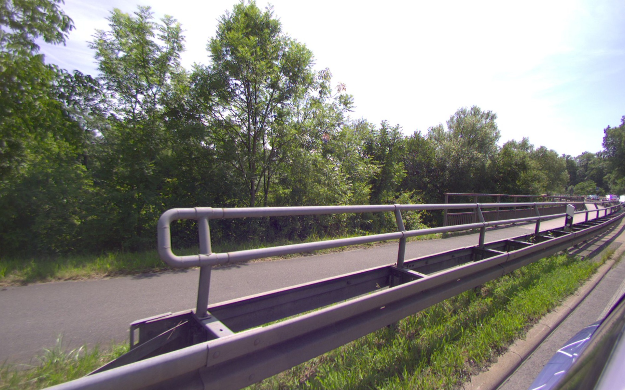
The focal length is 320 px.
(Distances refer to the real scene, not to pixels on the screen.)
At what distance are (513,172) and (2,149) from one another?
138 ft

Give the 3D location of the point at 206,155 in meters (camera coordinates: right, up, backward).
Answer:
(-2.43, 0.82, -7.69)

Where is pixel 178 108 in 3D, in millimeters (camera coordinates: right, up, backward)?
(-2815, 1730, -7028)

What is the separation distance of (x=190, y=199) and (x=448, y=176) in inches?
1373

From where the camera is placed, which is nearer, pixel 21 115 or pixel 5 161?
pixel 21 115

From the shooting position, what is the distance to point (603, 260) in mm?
6935

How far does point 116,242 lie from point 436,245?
22.6 ft

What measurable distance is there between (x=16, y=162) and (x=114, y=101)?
2243 mm

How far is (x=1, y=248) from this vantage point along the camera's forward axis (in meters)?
5.96

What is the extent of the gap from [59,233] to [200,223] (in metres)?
2.52

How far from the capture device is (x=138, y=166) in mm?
6093

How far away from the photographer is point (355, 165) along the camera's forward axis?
458 inches

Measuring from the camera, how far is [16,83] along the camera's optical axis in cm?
515

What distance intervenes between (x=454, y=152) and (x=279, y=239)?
34.3 meters

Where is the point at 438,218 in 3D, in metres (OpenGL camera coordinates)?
(15.27, -3.07, -37.86)

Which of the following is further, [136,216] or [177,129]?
[177,129]

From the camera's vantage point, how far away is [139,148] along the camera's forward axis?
23.5ft

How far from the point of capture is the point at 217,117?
28.1ft

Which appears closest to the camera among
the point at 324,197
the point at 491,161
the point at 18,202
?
the point at 18,202

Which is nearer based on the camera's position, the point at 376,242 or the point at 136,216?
the point at 136,216

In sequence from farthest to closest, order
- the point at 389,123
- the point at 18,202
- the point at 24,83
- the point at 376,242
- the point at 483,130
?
the point at 483,130
the point at 389,123
the point at 376,242
the point at 18,202
the point at 24,83

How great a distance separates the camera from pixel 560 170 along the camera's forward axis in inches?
2556

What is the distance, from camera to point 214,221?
800cm
